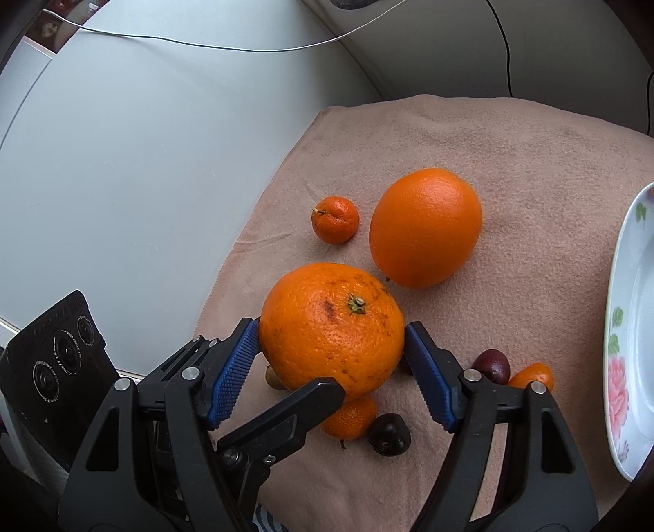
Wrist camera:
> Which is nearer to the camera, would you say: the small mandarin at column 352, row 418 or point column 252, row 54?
the small mandarin at column 352, row 418
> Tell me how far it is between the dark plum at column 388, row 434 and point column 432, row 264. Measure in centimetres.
9.9 centimetres
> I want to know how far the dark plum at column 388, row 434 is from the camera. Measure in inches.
4.4 inches
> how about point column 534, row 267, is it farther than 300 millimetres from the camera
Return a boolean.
false
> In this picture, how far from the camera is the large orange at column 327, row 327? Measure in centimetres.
9.5 centimetres
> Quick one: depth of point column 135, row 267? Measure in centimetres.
23.6 centimetres
